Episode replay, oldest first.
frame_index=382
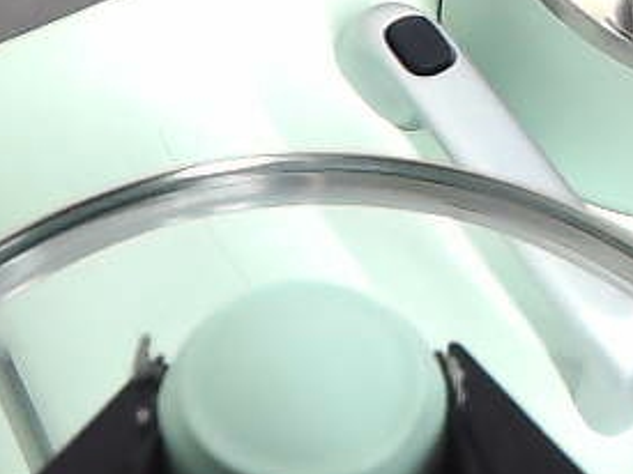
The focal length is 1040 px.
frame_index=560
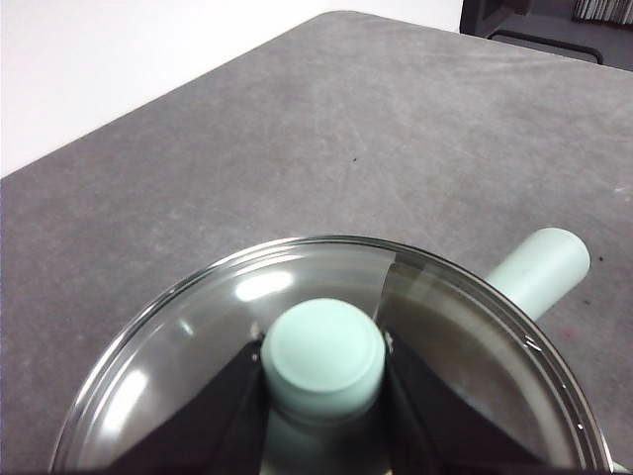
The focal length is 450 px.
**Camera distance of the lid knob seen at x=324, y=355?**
approximately 10.5 centimetres

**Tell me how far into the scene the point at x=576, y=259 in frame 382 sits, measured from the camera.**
approximately 18.5 centimetres

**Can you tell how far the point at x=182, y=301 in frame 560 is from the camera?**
approximately 16.9 centimetres

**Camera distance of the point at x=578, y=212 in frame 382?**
approximately 18.3 centimetres

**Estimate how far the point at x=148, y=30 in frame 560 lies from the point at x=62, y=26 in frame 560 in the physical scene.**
approximately 10.6 centimetres

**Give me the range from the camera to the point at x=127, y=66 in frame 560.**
approximately 53.9 centimetres

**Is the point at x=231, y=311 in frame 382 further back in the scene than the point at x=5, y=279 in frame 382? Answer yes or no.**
no

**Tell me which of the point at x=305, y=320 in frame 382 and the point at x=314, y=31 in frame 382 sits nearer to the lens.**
the point at x=305, y=320 in frame 382

